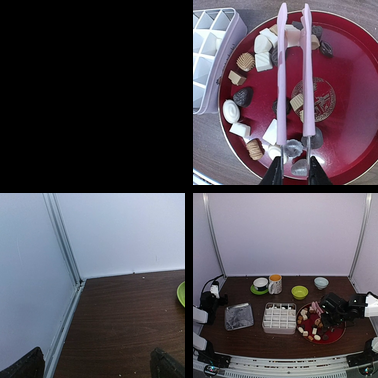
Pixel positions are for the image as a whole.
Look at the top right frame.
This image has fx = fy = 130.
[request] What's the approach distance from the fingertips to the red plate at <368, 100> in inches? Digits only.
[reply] 4.5
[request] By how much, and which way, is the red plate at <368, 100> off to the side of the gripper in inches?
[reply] 5.0 to the right
